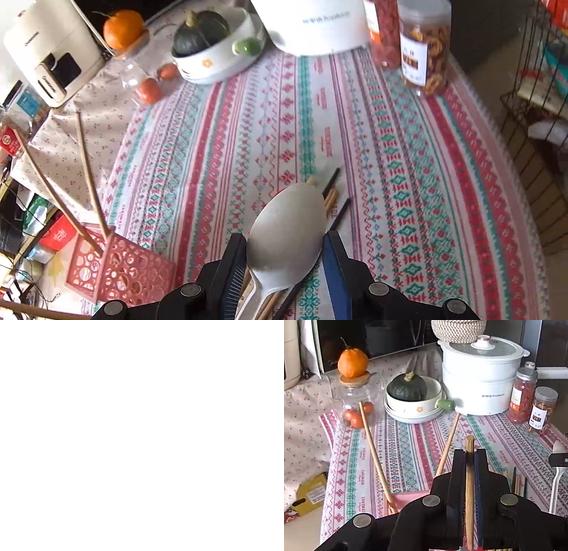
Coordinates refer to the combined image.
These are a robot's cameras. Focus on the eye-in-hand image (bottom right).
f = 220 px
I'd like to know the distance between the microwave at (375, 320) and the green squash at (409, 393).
Measured in 3D, the distance from the microwave at (375, 320) to the green squash at (409, 393) is 27.5 cm.

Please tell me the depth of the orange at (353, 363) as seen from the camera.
Relative to the camera, the orange at (353, 363) sits at a depth of 51.8 cm.

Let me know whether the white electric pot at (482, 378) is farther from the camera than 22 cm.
yes

